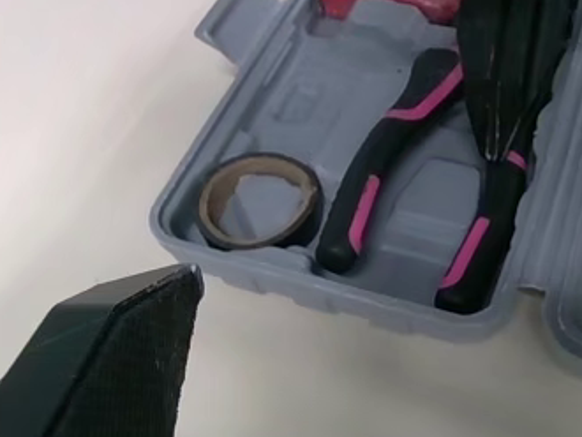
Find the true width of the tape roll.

4.2 centimeters.

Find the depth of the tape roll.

24.4 centimeters.

